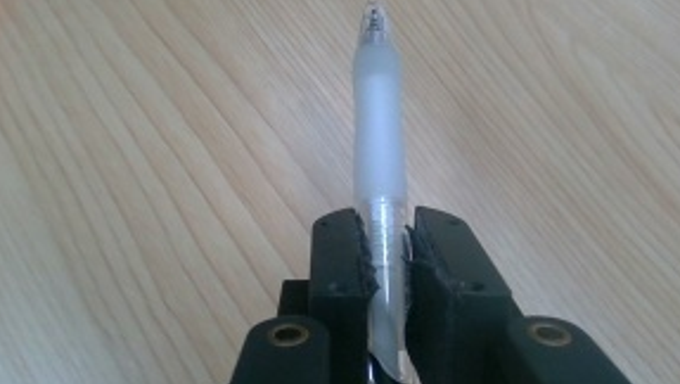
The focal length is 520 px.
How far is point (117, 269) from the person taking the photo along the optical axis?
0.15 meters

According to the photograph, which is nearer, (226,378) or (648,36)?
(226,378)

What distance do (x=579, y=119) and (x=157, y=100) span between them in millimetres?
139

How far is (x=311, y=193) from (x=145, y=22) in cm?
9.7

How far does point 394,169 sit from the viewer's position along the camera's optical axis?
9.4cm

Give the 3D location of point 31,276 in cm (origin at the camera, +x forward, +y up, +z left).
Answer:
(15.4, -2.6, 9.3)

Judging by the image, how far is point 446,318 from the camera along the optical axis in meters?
0.07

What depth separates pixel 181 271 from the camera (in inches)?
5.95

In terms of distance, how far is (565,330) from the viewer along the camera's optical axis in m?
0.07

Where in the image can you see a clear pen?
[377, 152]

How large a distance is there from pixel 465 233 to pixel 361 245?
0.060ft

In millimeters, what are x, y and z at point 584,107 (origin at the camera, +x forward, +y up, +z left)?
(166, 27, -78)

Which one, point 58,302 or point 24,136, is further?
point 24,136

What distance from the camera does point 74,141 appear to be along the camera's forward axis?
174 millimetres

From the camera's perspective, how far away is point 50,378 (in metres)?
0.14

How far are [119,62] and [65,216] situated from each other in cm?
6.0

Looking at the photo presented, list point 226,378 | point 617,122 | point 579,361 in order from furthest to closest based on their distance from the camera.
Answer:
point 617,122, point 226,378, point 579,361

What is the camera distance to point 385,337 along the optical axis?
8.1 centimetres
